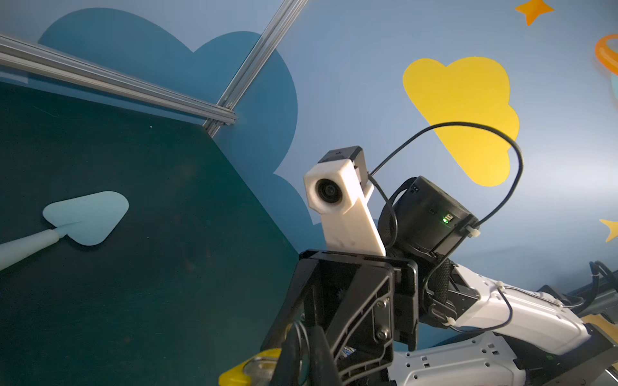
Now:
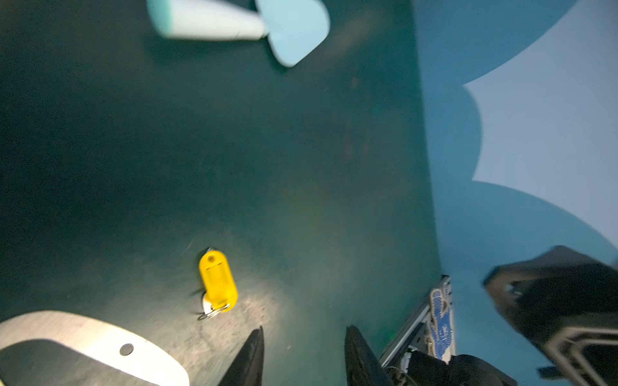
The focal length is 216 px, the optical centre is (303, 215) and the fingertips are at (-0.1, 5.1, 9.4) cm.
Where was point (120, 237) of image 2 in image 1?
out of view
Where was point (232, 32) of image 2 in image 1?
[20, 257]
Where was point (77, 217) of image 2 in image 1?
out of view
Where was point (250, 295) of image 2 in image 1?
out of view
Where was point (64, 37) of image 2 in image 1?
out of view
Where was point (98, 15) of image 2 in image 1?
out of view
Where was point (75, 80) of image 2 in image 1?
out of view
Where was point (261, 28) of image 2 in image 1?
[55, 236]
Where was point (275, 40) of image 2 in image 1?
[73, 236]
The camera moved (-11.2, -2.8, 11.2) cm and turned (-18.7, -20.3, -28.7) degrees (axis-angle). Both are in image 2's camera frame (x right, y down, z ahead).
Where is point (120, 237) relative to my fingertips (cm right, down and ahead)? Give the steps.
Same point in image 1: out of view, so can't triangulate
Estimated depth ≈ 14.9 cm
Right of the camera ≈ -12.6 cm
Down from the camera ≈ 1.3 cm
Offset = (right, down, depth) - fingertips = (-12.6, 1.3, 14.9) - (-0.1, 5.1, 9.4) = (-12.5, -3.8, 5.5) cm
Between the fingers? no
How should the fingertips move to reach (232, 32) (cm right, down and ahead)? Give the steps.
Same point in image 1: (20, 257)
Lens distortion: small, but non-square pixels can throw off triangulation
Estimated depth ≈ 18.7 cm
Right of the camera ≈ -6.1 cm
Down from the camera ≈ -14.8 cm
Offset = (right, down, depth) - fingertips = (-6.1, -14.8, 18.7) - (-0.1, 5.1, 9.4) = (-6.0, -19.9, 9.3) cm
Between the fingers? no
